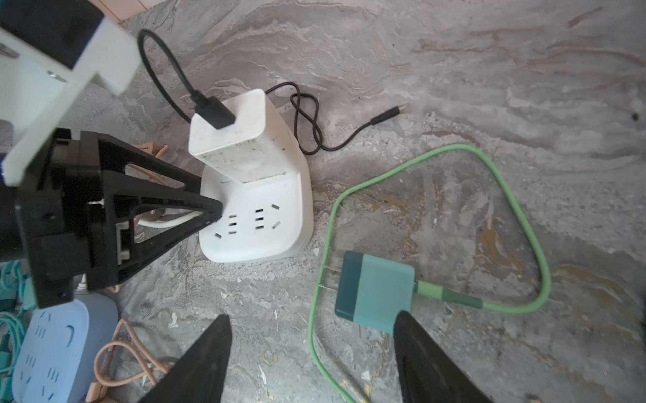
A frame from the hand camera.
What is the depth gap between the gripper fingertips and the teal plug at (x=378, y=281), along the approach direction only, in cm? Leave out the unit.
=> 4.3
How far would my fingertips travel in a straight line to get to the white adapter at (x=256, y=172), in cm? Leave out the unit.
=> 10.4
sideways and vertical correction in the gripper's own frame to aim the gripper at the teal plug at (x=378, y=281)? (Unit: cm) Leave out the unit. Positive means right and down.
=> [4.6, 2.2]
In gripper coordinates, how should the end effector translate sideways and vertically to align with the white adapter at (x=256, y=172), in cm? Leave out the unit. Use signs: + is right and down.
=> [-3.5, -2.8]
